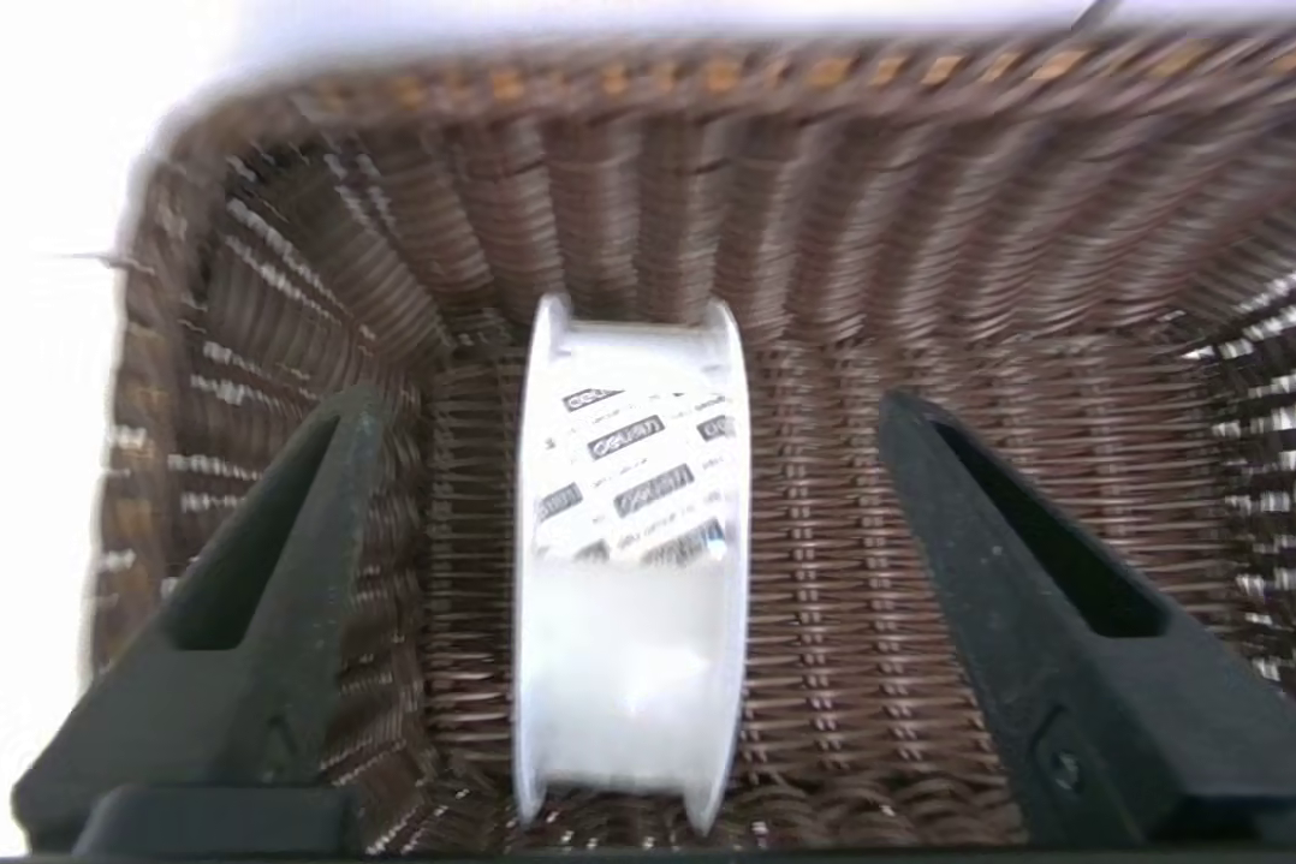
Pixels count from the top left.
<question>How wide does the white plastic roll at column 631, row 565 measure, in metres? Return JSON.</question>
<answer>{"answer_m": 0.04}</answer>
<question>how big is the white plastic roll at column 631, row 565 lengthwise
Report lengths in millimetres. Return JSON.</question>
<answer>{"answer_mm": 88}</answer>
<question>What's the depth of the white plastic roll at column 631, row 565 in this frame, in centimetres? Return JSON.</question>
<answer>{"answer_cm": 13}</answer>
